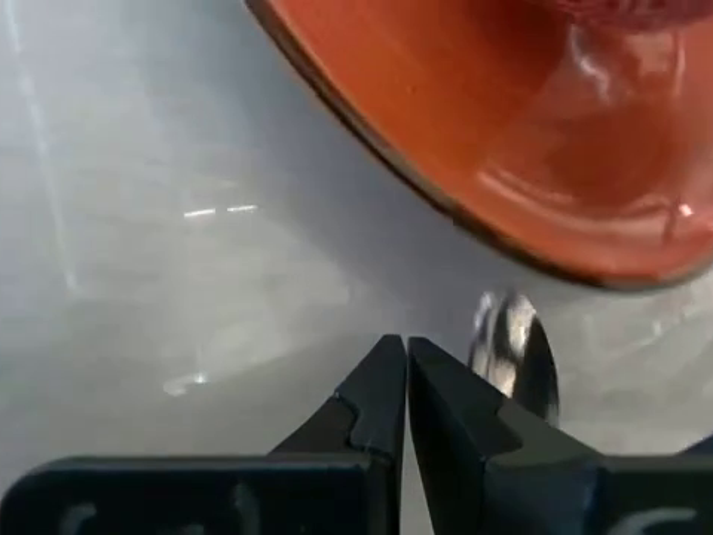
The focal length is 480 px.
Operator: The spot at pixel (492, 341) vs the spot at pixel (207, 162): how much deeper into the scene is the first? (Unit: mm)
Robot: 30 millimetres.
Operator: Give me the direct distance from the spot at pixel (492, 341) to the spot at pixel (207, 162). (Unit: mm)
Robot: 94 millimetres.
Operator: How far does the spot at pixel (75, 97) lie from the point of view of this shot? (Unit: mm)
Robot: 102 millimetres.
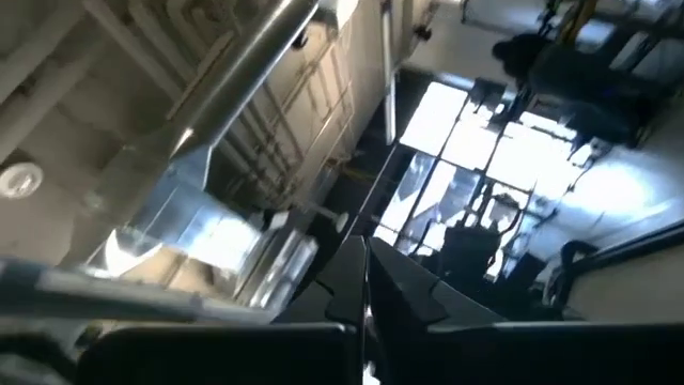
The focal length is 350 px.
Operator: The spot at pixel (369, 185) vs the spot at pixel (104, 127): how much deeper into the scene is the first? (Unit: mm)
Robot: 2604 millimetres.
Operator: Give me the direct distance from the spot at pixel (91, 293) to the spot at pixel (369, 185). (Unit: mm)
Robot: 3468 millimetres.
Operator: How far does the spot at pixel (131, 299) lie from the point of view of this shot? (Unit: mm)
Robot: 2142 millimetres.
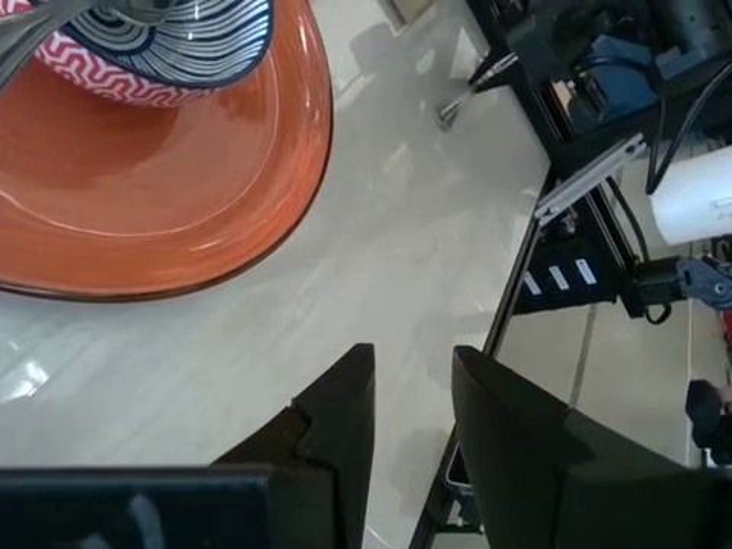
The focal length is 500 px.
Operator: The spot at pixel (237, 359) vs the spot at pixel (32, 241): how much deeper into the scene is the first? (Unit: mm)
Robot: 77 millimetres.
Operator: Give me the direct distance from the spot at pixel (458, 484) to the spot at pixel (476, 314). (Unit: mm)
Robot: 153 millimetres.
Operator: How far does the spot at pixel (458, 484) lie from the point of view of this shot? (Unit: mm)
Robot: 335 millimetres.
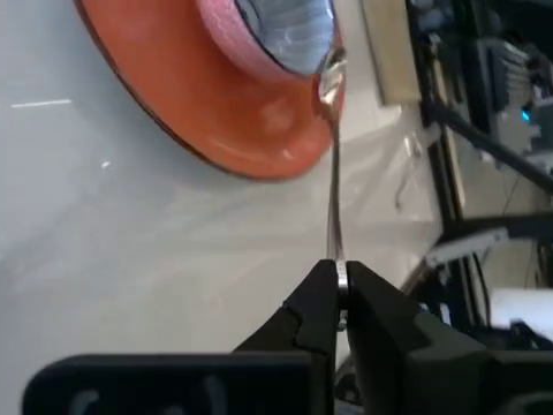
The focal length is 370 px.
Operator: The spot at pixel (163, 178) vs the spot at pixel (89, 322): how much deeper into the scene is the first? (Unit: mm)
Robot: 42 millimetres.
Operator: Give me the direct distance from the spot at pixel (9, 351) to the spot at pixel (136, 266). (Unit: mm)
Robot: 72 millimetres.
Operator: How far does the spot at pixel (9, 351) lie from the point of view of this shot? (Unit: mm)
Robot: 184 millimetres.
